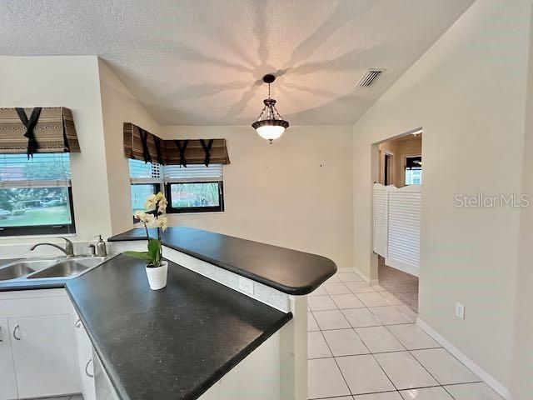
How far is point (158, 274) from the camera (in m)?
1.371
